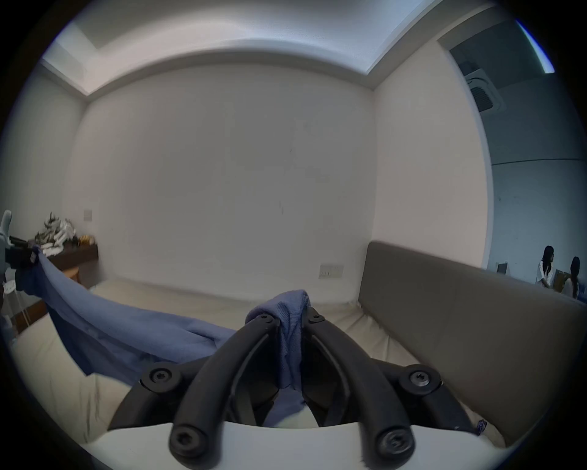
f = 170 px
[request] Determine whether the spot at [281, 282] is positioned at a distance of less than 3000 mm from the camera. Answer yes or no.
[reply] Yes
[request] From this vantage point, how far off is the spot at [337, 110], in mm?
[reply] Estimated at 1068 mm.
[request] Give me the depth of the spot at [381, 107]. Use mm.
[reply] It's roughly 1030 mm from the lens.
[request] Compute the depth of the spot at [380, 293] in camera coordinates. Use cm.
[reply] I'd estimate 95.1 cm.
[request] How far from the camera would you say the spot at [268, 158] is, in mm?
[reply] I'd say 1033 mm.
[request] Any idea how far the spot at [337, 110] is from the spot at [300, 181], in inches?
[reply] Somewhere around 26.4 in.
